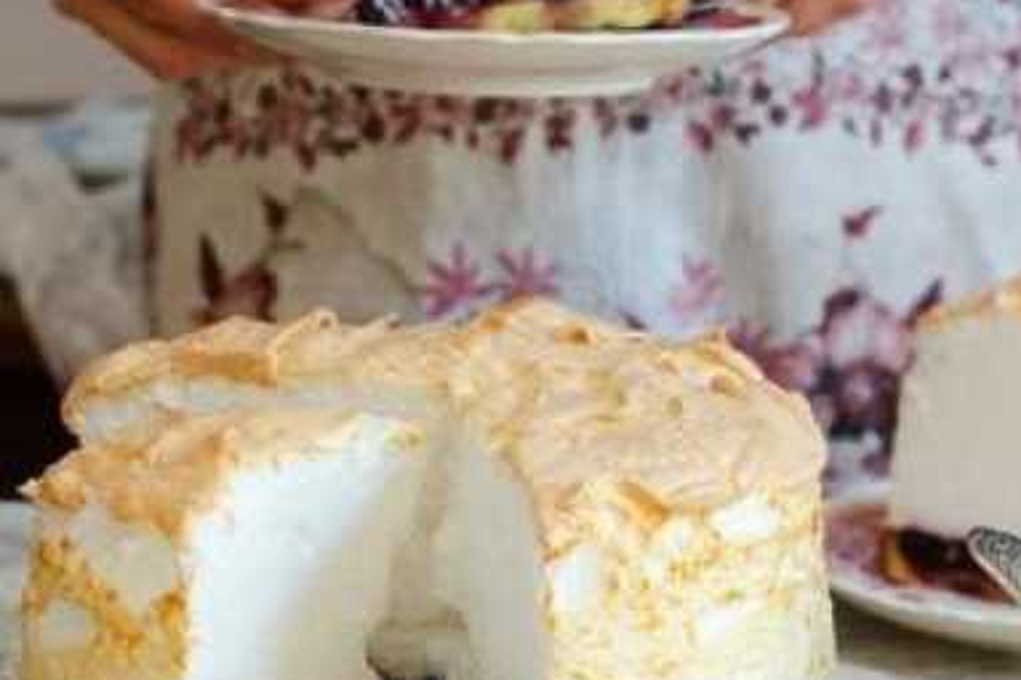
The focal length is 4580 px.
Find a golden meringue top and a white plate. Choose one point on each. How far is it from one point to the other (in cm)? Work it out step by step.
Golden meringue top: pixel (523, 396), depth: about 124.2 cm
White plate: pixel (489, 49), depth: about 138.6 cm
Difference across the image: about 10.7 cm
Depth difference = 138.6 - 124.2 = 14.4 cm
Straight-line distance = sqrt(difference across the image^2 + depth difference^2) = sqrt(10.7^2 + 14.4^2) = 17.9 cm
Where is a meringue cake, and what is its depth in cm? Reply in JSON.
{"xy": [430, 598], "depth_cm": 126.2}
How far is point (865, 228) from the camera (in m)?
1.748
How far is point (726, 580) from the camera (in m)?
1.192
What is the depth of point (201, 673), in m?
1.181
